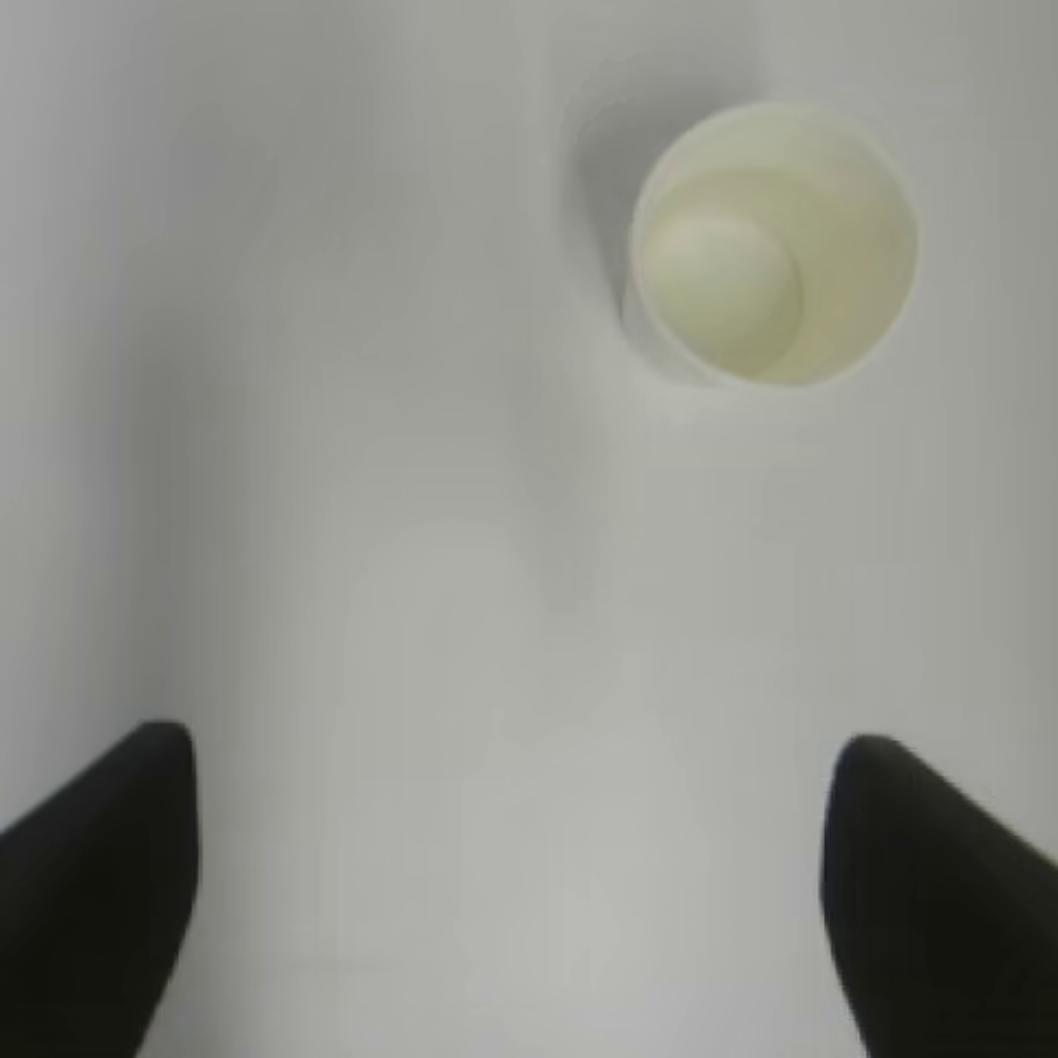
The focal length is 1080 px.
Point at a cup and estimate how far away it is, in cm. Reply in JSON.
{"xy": [774, 230], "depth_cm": 36.0}
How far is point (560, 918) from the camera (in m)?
0.352
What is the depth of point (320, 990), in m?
0.350
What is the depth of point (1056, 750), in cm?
35.6
